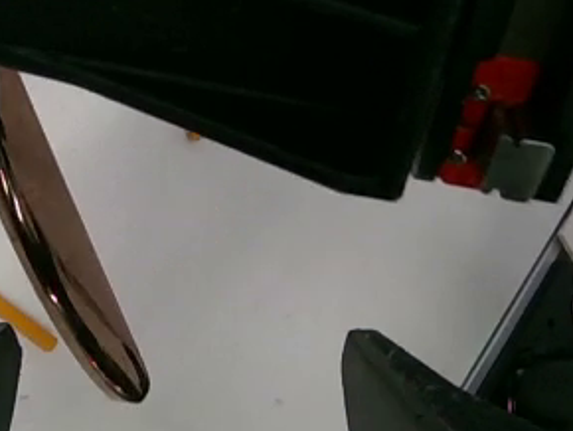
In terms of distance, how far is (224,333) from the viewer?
361 millimetres

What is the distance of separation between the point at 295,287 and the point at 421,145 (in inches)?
11.52

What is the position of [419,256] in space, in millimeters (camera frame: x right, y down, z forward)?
(75, 24, 448)

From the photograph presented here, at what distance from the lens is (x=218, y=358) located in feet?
1.172

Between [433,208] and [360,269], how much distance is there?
7.0 centimetres

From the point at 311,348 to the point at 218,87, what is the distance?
29.7cm

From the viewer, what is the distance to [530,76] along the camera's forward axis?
0.096 meters

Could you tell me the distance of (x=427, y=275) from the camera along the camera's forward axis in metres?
0.451

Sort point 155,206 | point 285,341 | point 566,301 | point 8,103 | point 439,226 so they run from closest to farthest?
point 8,103, point 155,206, point 285,341, point 439,226, point 566,301

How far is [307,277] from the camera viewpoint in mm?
396

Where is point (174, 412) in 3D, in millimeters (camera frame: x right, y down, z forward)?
(-50, 88, 339)

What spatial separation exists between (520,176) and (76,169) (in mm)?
258

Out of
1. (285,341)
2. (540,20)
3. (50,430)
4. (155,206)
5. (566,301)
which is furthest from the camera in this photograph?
(566,301)

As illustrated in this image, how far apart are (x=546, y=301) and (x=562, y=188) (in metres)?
0.428

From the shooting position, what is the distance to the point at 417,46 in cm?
9.4

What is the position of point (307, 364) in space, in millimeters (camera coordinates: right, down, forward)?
(10, 75, 389)

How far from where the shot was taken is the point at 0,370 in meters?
0.136

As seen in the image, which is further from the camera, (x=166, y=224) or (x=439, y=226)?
(x=439, y=226)

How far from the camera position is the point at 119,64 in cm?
11.1

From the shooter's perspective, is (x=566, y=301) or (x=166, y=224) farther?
(x=566, y=301)

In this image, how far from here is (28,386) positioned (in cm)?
30.0

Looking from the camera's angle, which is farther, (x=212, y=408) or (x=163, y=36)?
(x=212, y=408)

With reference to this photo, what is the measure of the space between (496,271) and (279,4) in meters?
0.413
